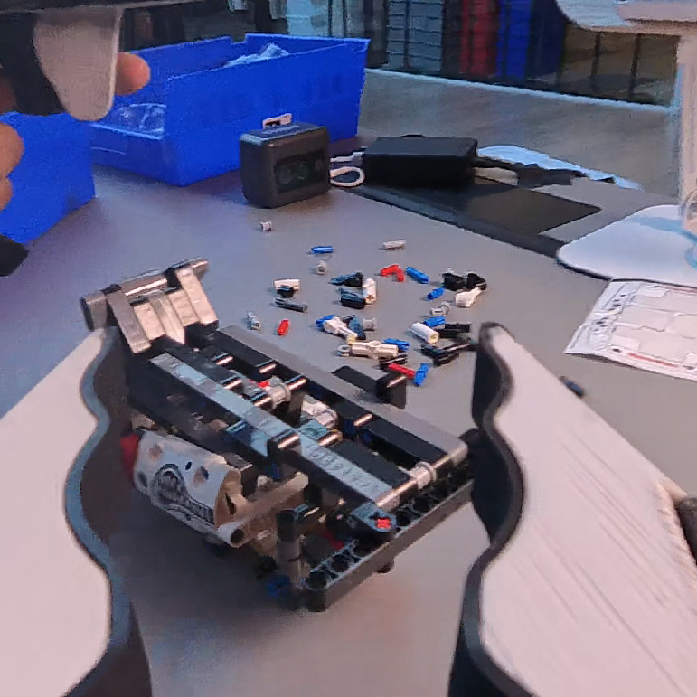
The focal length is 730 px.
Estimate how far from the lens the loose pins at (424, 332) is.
426 mm
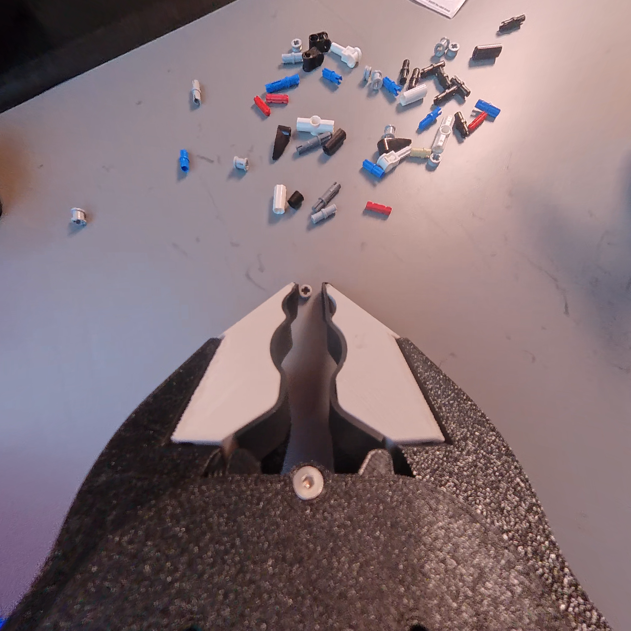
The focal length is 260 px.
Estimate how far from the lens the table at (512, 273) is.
152 mm
